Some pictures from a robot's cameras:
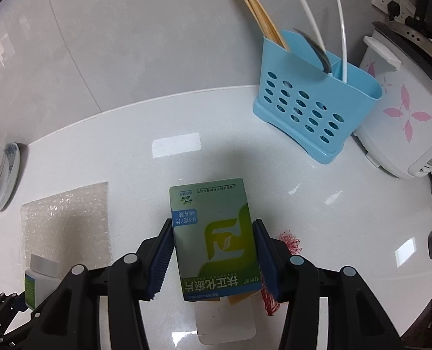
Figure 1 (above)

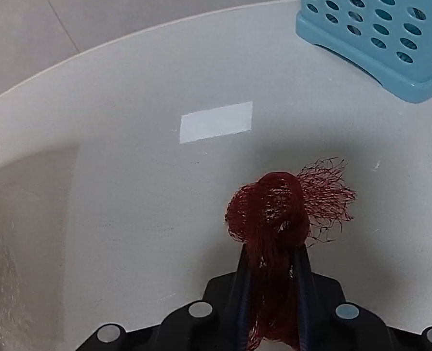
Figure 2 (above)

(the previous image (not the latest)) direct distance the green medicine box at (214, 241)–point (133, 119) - 10.7in
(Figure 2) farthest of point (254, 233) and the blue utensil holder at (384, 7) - The blue utensil holder at (384, 7)
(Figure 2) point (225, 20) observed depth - 12.4in
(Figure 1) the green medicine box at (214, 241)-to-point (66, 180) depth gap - 5.4in
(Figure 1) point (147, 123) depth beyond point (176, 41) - 2.5in
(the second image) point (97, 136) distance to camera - 10.7in
